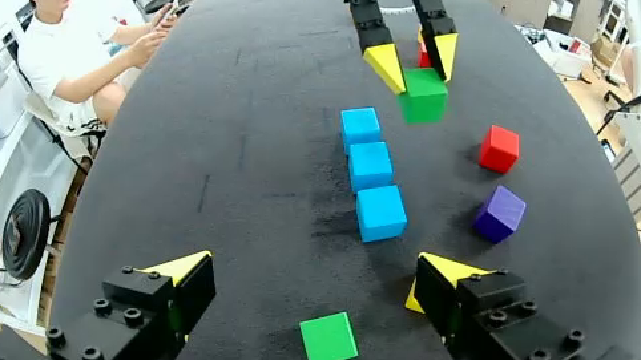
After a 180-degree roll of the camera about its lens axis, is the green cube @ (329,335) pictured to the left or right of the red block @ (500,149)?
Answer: right
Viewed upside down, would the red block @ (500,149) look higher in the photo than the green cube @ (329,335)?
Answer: no
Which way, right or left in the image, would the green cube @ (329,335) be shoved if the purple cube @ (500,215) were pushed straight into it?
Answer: left
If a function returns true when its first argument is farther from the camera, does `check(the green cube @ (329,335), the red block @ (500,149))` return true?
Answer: no
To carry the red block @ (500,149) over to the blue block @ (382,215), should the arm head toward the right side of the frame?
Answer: no
